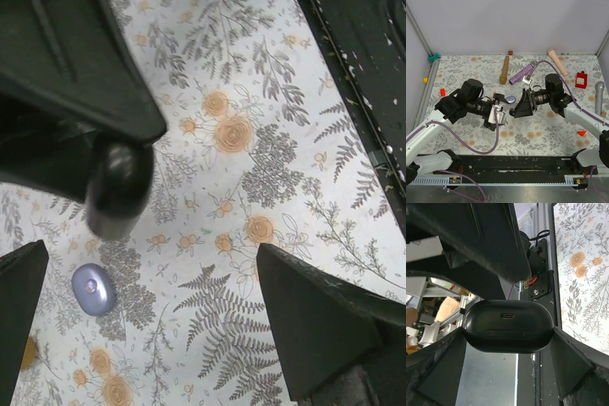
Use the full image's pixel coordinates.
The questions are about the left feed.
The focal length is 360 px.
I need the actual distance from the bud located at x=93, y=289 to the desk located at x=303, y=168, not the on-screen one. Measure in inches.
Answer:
10.4 in.
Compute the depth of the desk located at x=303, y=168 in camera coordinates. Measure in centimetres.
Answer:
37.1 cm.
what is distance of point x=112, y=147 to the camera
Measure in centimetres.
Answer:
12.3 cm.
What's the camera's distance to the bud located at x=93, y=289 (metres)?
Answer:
0.411 m.
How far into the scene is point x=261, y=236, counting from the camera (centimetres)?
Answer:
37.7 cm.
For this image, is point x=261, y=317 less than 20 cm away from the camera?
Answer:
No.
